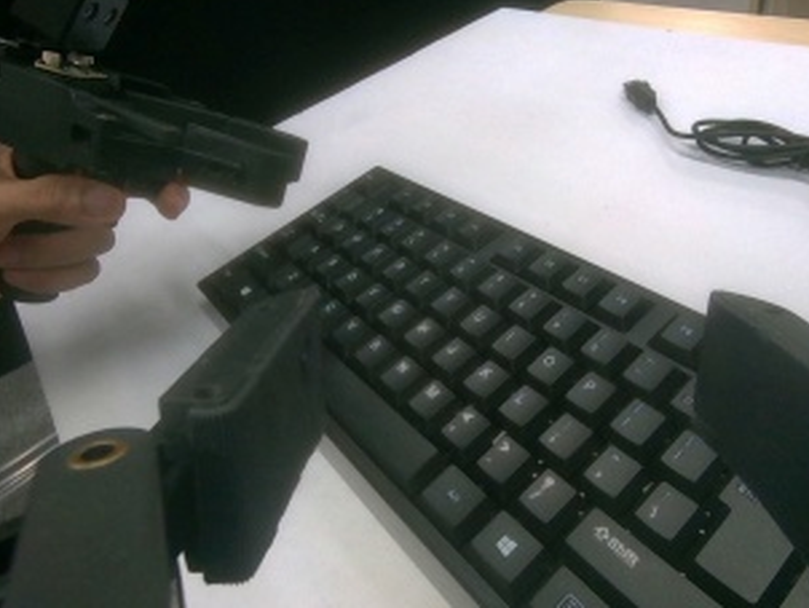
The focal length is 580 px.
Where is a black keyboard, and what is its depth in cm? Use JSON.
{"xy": [515, 365], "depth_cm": 21.8}
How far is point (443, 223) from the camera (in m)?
0.29
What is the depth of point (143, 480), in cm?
6.1
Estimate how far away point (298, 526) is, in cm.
21.1
